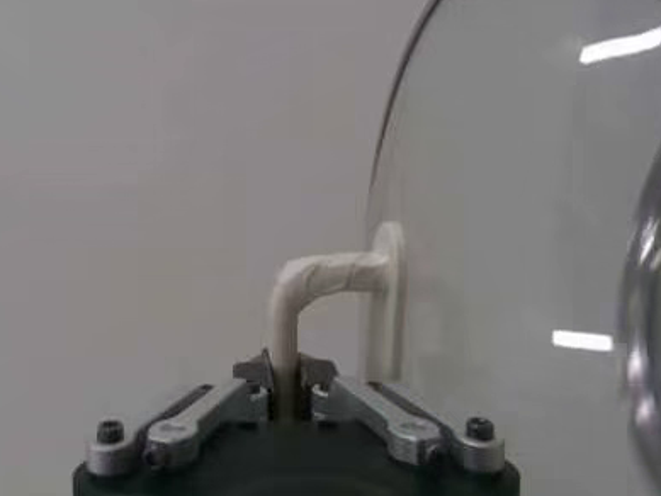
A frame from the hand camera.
[INFO] camera range to the surface at column 129, row 223: 54 centimetres.
[INFO] camera depth of the surface at column 153, row 364: 54 centimetres.
[INFO] the surface at column 124, row 323–the surface at column 129, row 223 distance: 10 centimetres.
[INFO] viewer distance to the surface at column 67, row 231: 54 centimetres.
